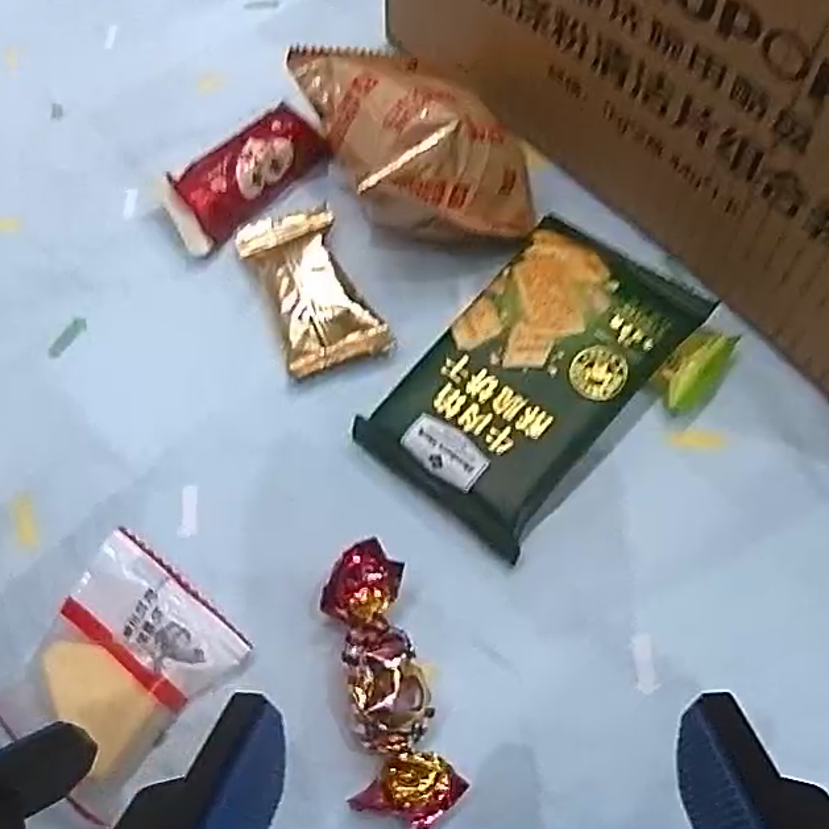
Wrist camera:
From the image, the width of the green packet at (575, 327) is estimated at 48mm.
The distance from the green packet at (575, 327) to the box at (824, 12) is 100mm.
